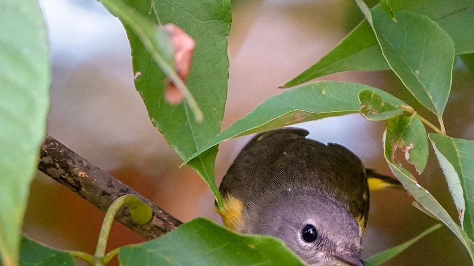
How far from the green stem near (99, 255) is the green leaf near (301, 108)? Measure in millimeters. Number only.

69

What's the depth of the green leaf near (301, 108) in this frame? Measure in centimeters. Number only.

25.1

